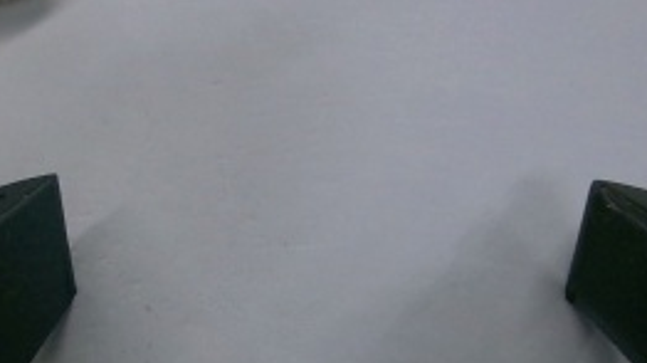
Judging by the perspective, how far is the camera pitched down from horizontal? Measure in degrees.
62 deg
